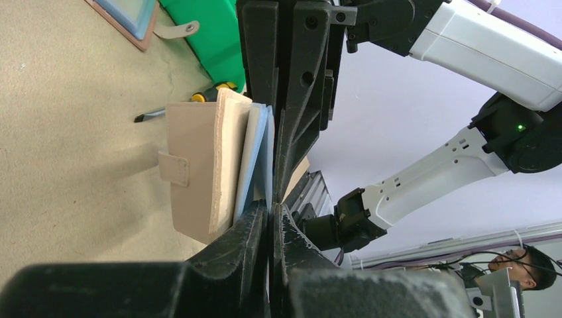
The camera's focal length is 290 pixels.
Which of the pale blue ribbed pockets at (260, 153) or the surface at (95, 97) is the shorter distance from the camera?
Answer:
pale blue ribbed pockets at (260, 153)
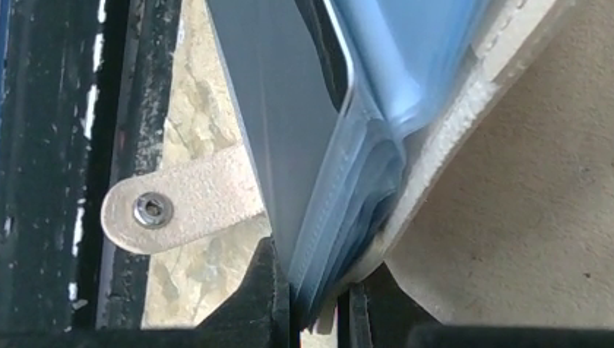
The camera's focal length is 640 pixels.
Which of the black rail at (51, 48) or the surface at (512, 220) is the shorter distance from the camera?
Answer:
surface at (512, 220)
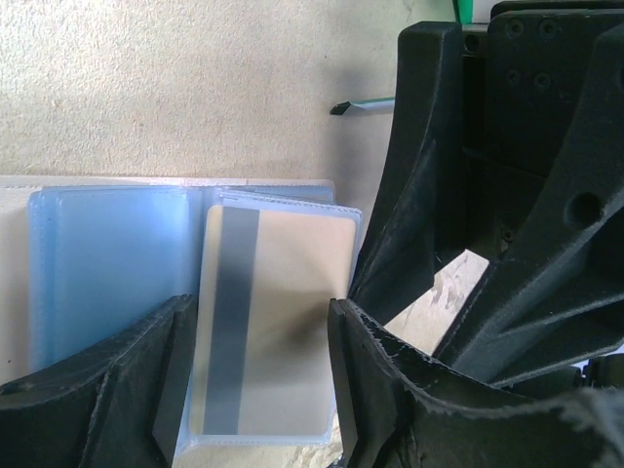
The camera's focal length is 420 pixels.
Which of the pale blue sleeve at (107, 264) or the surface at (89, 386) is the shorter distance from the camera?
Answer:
surface at (89, 386)
